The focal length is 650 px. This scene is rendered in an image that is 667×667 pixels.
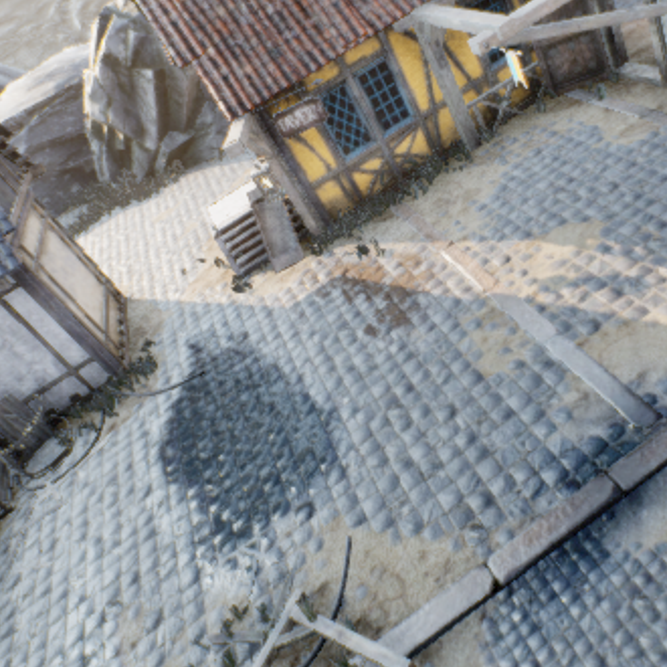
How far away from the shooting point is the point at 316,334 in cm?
1021

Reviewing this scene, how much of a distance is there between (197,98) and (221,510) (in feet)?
45.3

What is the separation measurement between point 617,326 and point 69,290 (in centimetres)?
908

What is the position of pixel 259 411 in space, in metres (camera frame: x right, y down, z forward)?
(-1.00, 1.04, 9.59)

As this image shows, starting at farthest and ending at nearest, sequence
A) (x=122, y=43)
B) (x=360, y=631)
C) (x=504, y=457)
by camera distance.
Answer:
1. (x=122, y=43)
2. (x=504, y=457)
3. (x=360, y=631)

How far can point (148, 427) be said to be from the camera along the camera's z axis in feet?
34.9

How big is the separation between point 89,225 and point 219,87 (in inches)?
413

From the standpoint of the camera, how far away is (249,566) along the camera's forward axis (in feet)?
25.6

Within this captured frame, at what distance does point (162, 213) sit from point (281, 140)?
23.8 ft

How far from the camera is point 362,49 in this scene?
10.6m

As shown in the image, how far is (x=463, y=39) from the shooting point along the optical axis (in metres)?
11.0

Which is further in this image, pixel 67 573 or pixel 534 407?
pixel 67 573

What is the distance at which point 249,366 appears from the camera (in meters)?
10.5

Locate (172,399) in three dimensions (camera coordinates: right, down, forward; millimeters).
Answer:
(-2519, 967, 10878)

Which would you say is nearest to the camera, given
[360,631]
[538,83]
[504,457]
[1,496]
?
[360,631]

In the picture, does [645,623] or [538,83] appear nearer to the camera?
[645,623]

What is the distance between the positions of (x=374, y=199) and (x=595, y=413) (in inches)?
259

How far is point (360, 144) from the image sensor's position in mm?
11485

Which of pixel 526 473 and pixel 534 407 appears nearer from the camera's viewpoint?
pixel 526 473

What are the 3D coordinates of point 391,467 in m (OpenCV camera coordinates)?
(0.70, 1.49, 7.72)

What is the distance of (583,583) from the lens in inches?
230

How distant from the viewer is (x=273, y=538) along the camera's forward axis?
789cm

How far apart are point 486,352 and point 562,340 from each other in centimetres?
98
